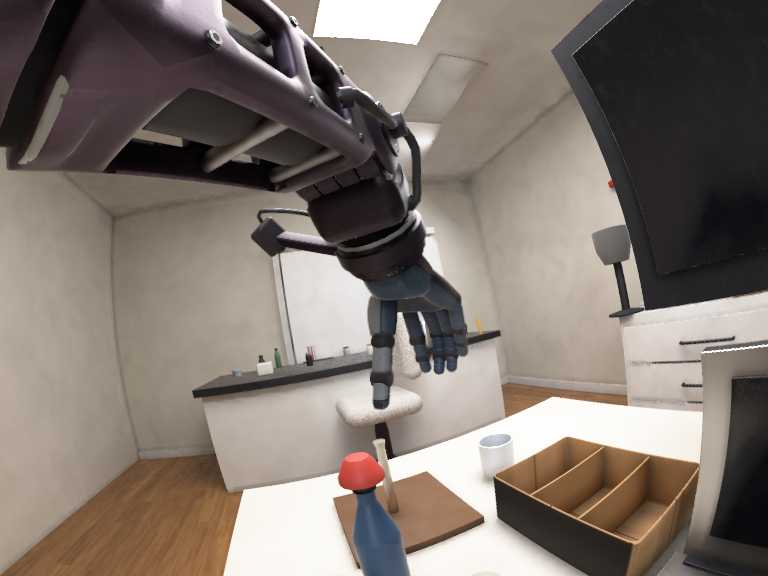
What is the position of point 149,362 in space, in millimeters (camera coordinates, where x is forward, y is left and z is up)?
(2906, 2602, -827)

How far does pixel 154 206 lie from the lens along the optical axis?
3.127m

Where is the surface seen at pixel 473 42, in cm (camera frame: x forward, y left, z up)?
(180.0, -63.6, 174.5)

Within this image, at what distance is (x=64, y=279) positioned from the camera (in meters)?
1.932

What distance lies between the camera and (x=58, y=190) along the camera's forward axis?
1.807 meters

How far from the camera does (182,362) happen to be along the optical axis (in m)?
3.030

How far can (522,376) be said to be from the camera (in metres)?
3.840

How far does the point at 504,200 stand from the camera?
3.734m

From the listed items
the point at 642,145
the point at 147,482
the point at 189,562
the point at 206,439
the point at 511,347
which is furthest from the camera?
the point at 511,347

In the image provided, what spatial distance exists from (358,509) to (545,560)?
274 millimetres

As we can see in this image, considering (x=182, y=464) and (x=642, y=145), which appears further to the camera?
(x=182, y=464)

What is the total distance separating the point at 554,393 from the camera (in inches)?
120.66

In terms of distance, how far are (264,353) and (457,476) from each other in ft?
10.102

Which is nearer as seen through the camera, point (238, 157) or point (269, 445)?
point (269, 445)

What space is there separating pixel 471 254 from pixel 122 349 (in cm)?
452.5

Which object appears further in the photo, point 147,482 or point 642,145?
point 147,482

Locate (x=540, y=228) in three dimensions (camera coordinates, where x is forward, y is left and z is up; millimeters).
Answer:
(3243, -1708, 649)

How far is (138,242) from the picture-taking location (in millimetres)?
3050

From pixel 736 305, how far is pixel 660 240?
4.877 ft

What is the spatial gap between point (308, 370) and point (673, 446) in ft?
7.767

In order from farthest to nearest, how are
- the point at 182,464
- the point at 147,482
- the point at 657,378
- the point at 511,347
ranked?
the point at 511,347
the point at 182,464
the point at 147,482
the point at 657,378

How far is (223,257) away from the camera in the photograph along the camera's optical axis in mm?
3343

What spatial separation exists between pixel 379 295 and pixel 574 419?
2.632 ft
